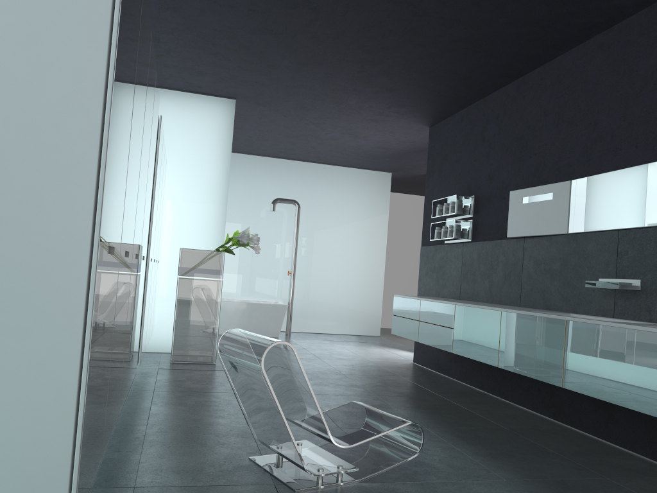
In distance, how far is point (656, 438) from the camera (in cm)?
447

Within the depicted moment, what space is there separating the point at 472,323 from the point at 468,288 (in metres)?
1.66

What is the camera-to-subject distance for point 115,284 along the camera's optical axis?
8.02ft

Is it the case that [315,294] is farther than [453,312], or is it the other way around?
[315,294]

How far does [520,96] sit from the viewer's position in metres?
6.73

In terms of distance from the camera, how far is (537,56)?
20.0 feet

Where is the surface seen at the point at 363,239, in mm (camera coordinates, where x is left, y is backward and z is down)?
(-795, -12929, -435)

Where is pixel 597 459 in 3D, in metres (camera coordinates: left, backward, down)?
(-2.09, -4.42, 1.56)

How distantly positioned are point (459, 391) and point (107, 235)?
18.4ft

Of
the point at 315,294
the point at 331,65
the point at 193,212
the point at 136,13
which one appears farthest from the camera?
the point at 315,294

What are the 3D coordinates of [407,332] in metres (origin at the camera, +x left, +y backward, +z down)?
(-1.04, -7.53, 0.97)

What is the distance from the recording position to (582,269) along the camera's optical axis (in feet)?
17.8

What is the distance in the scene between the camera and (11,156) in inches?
70.5

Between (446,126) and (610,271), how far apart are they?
4.17 metres

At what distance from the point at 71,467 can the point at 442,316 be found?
5.20 metres

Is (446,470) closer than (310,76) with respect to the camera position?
Yes

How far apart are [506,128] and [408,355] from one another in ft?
14.9

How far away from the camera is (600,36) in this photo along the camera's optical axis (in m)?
5.46

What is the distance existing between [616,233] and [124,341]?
419cm

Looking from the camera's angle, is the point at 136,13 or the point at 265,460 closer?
the point at 136,13

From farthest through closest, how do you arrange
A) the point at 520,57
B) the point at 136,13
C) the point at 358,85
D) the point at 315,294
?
the point at 315,294
the point at 358,85
the point at 520,57
the point at 136,13

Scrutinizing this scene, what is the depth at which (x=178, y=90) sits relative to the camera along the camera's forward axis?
323 inches

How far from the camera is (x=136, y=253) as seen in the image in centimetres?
345
